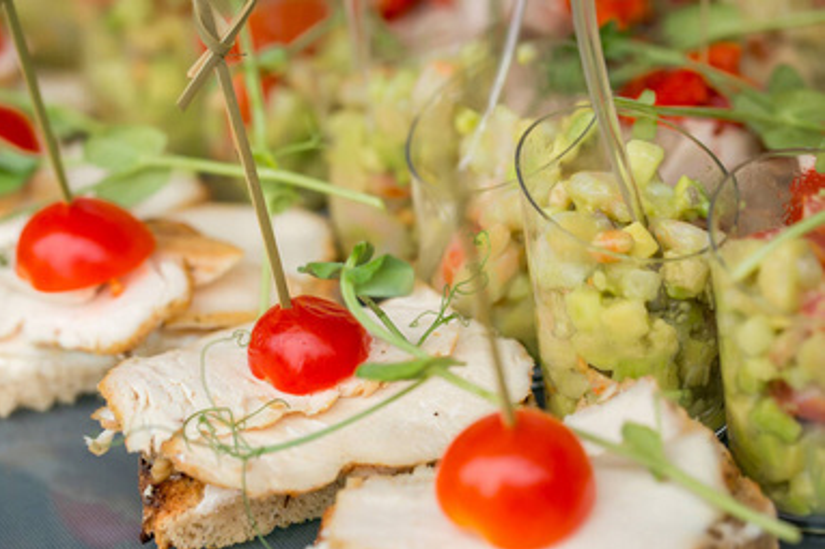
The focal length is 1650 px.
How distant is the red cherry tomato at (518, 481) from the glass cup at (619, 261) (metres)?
about 0.047 m
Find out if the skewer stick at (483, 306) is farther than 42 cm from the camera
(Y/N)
N
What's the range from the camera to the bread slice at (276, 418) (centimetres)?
about 29.7 cm
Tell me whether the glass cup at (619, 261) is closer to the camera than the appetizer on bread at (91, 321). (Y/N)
Y
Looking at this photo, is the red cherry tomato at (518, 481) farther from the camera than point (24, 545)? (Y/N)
N
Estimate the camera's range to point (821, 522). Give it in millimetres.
about 278 mm
